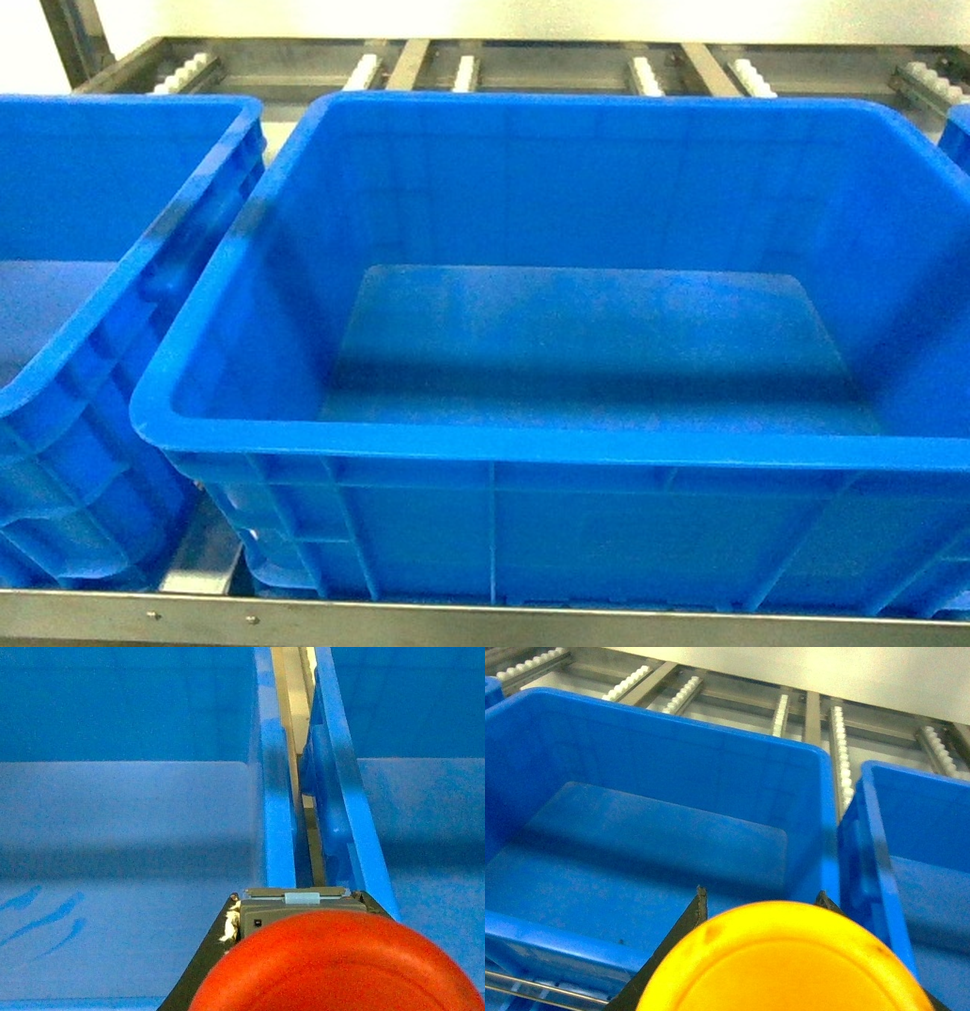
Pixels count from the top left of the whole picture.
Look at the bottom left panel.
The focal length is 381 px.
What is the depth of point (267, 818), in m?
0.228
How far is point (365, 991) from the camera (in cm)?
6.2
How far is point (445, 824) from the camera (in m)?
0.431
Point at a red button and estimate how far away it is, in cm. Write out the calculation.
Pixel: (340, 983)
Edges: (208, 974), (465, 974)
Apparent size = 465 − 208 = 257 px
Physical size ≈ 4.6 cm
Distance from the camera = focal length × physical size / apparent size = 381 × 4.6 / 257 = 6.8 cm
